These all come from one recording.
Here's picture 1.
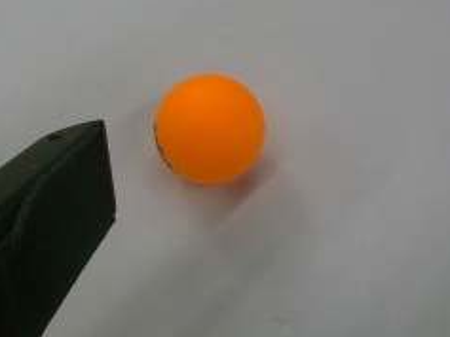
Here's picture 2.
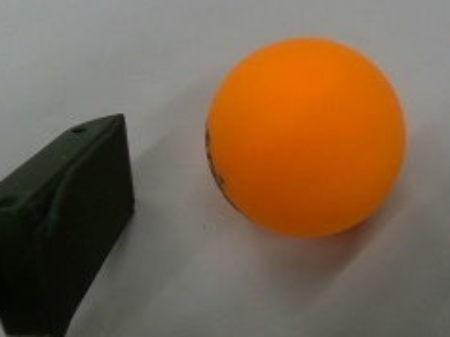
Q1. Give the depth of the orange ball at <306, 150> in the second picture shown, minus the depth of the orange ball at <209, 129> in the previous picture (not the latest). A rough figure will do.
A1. -67 mm.

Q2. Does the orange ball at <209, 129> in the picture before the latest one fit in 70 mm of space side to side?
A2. Yes.

